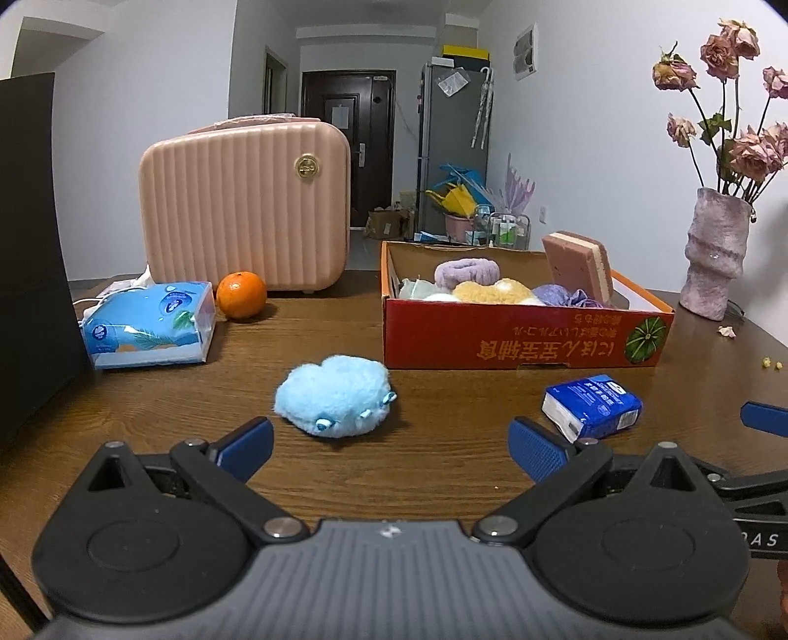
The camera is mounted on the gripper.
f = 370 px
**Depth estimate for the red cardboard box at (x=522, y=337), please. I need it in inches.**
12.9 in

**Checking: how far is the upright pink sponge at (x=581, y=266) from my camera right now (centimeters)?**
37.2 cm

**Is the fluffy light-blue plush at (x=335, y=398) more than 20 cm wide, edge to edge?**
No

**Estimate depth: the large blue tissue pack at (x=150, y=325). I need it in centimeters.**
30.2 cm

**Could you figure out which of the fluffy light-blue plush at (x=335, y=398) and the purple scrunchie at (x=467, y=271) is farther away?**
The purple scrunchie

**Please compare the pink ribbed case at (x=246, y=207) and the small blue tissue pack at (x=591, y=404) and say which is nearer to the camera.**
The small blue tissue pack

